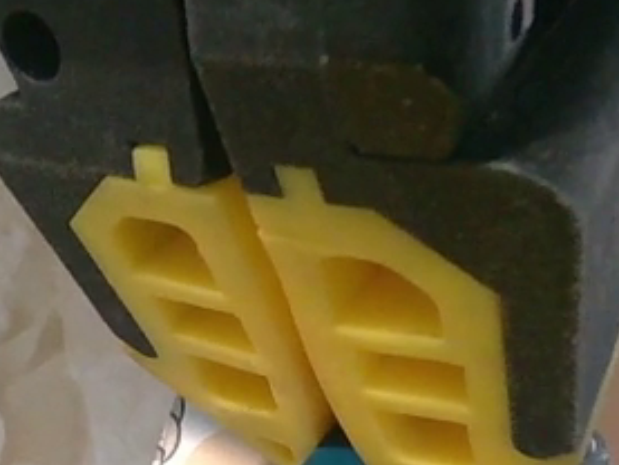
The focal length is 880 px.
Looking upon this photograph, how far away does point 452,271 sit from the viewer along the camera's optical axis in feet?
0.217

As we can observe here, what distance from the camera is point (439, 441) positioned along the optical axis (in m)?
0.092

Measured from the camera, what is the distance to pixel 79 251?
8.8 centimetres

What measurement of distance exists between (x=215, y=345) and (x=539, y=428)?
34 mm

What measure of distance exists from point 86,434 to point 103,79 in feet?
0.514

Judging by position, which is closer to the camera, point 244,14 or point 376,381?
point 244,14

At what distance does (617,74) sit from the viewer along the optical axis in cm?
7.1

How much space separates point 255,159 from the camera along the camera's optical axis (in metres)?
0.065

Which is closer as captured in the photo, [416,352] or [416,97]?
[416,97]

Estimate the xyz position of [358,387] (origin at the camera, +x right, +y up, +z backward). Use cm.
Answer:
(0.5, -1.5, -8.7)

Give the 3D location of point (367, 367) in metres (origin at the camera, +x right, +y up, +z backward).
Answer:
(0.005, -0.013, -0.085)

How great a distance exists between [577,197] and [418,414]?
0.035 m

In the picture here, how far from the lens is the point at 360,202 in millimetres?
64

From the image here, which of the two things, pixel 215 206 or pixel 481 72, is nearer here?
pixel 481 72

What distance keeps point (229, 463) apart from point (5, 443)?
0.260ft

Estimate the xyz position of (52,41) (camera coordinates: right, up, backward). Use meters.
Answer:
(-0.021, 0.016, -0.073)

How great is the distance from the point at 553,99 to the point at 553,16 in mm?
12

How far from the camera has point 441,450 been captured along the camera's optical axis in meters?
0.093

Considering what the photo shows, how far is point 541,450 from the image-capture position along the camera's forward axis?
0.082 m

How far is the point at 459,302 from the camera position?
6.9cm
